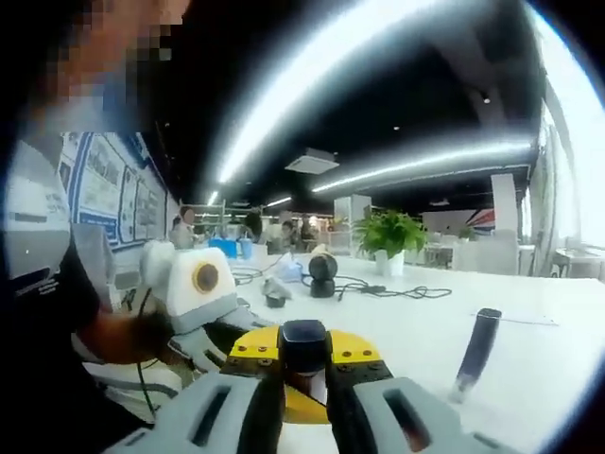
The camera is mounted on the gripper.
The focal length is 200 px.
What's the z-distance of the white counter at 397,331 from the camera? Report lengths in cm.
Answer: ~35.7 cm
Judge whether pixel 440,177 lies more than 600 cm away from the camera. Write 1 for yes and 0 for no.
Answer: 0
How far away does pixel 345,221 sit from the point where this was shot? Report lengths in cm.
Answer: ~507.5 cm
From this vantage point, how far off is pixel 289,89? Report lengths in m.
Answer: ~1.946 m
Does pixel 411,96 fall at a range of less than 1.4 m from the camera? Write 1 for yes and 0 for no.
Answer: 0
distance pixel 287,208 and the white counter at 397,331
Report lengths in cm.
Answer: ~530.6 cm
